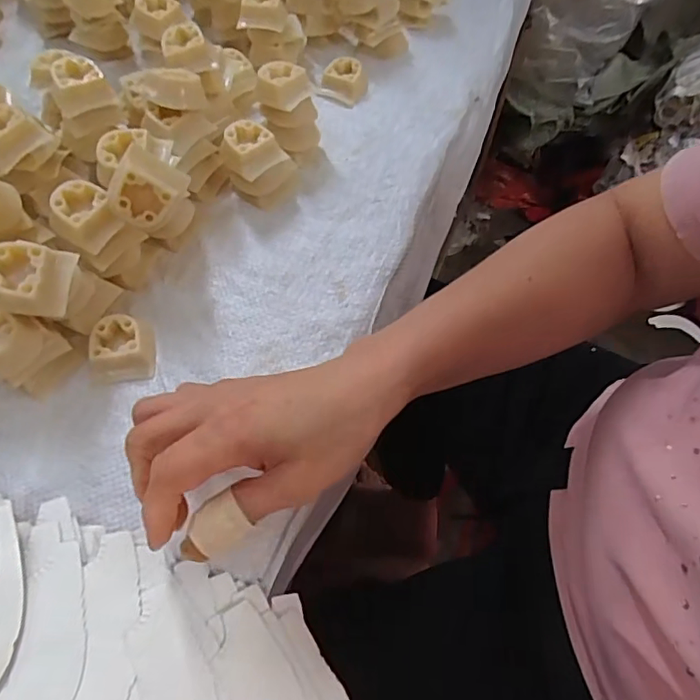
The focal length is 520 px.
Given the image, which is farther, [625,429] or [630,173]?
[630,173]

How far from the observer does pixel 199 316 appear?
356mm

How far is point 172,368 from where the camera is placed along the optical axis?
335 millimetres

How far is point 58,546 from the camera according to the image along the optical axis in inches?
10.23

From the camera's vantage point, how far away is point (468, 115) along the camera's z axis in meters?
0.472

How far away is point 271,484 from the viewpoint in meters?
0.226

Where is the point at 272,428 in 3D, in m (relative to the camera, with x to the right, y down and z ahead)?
(-0.032, 0.033, 0.220)

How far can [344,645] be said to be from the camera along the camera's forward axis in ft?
1.659

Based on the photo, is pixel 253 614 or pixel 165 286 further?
pixel 165 286

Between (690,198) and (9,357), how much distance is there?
1.211 ft

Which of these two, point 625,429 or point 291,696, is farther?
point 625,429

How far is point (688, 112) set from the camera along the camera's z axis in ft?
3.631

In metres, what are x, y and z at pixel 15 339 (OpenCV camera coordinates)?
(-0.188, -0.006, 0.295)

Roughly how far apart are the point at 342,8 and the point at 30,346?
39.0cm

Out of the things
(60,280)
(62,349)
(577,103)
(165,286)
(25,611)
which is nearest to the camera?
(25,611)

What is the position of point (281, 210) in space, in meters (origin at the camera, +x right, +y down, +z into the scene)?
(-0.052, -0.107, 0.401)

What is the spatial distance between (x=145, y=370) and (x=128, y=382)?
1.2 centimetres

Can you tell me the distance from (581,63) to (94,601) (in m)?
1.306

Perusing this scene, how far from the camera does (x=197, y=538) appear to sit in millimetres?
223

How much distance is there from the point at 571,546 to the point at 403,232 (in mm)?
242

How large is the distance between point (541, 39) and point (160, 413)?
3.926ft

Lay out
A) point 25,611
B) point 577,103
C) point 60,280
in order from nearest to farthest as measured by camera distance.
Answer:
point 25,611 < point 60,280 < point 577,103

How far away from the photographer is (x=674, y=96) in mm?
1114
